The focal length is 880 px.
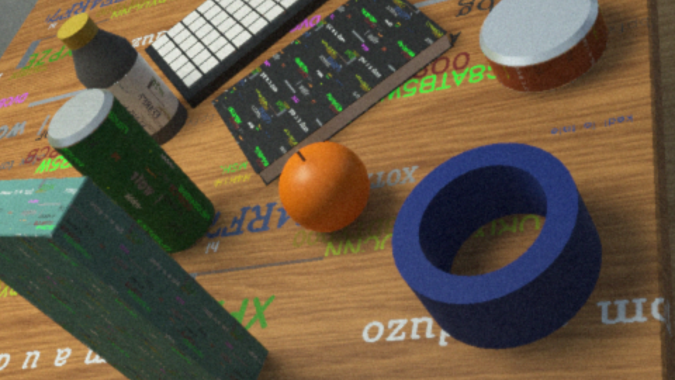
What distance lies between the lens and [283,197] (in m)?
0.58

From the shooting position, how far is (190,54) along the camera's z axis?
82.0 centimetres

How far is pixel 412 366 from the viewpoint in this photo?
506mm

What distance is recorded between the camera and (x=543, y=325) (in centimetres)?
47.0

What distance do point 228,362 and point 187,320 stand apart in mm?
45

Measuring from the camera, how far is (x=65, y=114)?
1.978 feet

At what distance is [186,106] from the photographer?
798 millimetres

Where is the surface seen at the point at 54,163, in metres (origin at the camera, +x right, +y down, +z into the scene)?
(-0.268, -0.025, 0.843)

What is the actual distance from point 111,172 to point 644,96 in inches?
14.02

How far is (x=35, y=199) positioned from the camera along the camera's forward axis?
45.7cm

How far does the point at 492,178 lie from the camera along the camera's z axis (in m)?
0.52

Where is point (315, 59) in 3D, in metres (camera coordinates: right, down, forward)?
(-0.018, -0.107, 0.720)

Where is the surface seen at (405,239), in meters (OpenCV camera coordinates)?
(0.039, 0.029, 0.503)

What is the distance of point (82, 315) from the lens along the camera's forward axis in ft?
1.68
